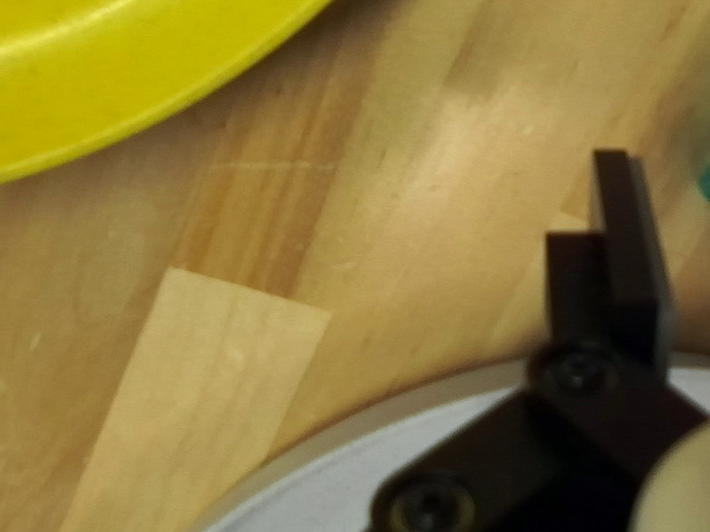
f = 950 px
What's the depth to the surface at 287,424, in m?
0.220 m
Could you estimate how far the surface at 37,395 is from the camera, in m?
0.210 m
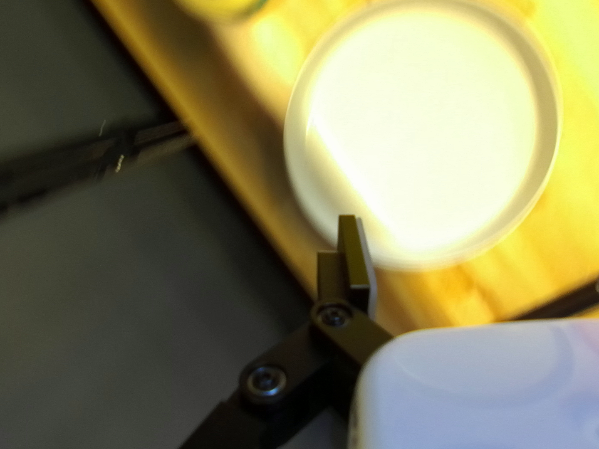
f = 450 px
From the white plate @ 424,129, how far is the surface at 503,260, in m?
0.162 m
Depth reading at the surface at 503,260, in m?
0.458 m
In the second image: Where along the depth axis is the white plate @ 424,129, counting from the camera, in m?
0.426 m
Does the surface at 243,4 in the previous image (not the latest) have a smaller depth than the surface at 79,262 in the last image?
yes
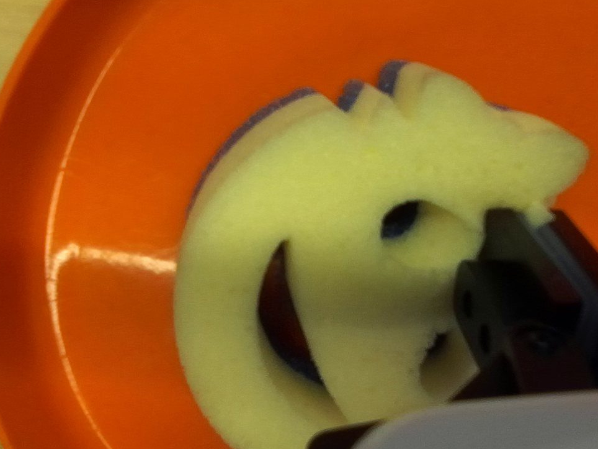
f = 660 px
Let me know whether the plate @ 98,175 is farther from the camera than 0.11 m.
yes
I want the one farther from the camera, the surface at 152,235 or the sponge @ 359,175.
the surface at 152,235
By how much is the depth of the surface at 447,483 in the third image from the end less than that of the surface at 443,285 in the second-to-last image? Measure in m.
0.388 m
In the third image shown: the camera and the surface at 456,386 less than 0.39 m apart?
yes
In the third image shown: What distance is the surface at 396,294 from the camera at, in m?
0.160 m
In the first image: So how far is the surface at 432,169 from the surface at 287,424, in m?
0.068 m
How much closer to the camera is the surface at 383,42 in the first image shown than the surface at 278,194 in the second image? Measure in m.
0.304 m
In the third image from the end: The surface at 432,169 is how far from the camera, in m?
0.193 m
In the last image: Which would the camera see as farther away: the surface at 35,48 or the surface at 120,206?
the surface at 120,206
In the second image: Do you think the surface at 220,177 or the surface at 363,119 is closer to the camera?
the surface at 363,119
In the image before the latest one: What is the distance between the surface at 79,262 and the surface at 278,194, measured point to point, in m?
0.215 m
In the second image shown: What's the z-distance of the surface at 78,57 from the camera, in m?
0.519 m
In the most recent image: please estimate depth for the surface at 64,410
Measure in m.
0.196 m
